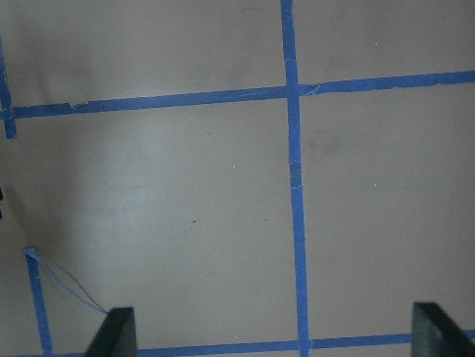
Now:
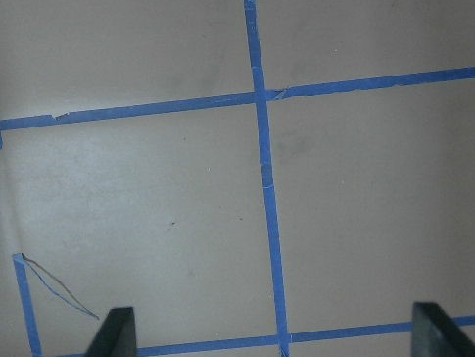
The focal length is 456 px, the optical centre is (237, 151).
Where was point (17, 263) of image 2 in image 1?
[29, 257]
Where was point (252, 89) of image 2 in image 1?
[284, 83]
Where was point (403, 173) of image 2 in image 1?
[440, 177]
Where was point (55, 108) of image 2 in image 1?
[73, 96]
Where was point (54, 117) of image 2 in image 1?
[72, 106]
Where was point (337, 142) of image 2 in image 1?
[372, 143]
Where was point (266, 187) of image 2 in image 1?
[294, 188]
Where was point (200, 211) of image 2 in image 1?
[223, 210]
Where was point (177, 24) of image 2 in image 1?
[207, 10]
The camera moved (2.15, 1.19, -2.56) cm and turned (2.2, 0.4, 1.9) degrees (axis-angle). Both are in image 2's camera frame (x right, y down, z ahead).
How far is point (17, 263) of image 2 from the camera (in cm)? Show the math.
Same point in image 1: (29, 257)
Lens distortion: small
Corrected for the turn = (29, 257) rotated by (-2.2, -0.4, -1.9) degrees = (27, 283)
Disparity in y = 283 - 263 = 20 px
Pixels from centre = 283 - 151 = 132 px
Depth = (focal length * move down - pixels from centre * move ahead) / disparity = (456 * 1.19 - 132 * (-2.56)) / 20 = (542.64 - (-337.92)) / 20 = 880.56 / 20 = 44.0 cm
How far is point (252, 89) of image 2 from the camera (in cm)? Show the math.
Same point in image 1: (284, 83)
Lens distortion: small
Corrected for the turn = (284, 83) rotated by (-2.2, -0.4, -1.9) degrees = (279, 99)
Disparity in x = 279 - 252 = 27 px
Pixels from centre = 279 - 237 = 42 px
Depth = (focal length * move right - pixels from centre * move ahead) / disparity = (456 * 2.15 - 42 * (-2.56)) / 27 = (980.4 - (-107.52)) / 27 = 1087.92 / 27 = 40.3 cm
